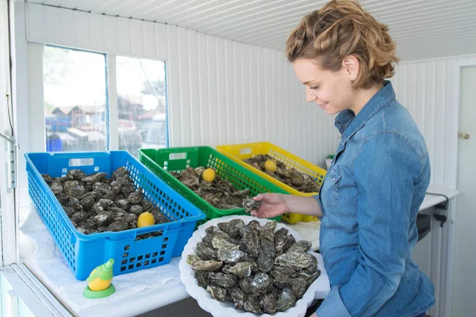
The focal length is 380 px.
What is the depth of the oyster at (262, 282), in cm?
97.2
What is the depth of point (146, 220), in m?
1.259
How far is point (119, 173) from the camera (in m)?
1.589
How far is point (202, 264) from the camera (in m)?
1.021
